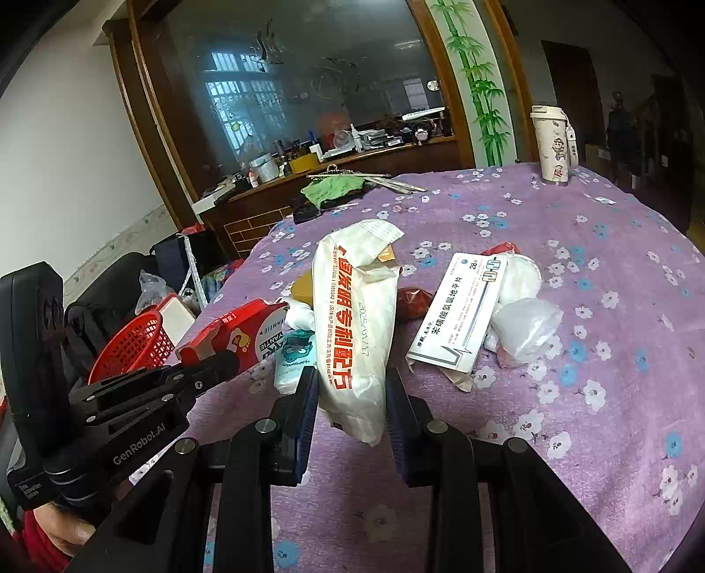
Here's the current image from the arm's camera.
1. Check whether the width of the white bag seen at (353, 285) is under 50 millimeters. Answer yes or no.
yes
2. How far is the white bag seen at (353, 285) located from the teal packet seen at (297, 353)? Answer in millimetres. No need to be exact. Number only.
134
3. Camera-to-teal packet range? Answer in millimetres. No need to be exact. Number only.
246
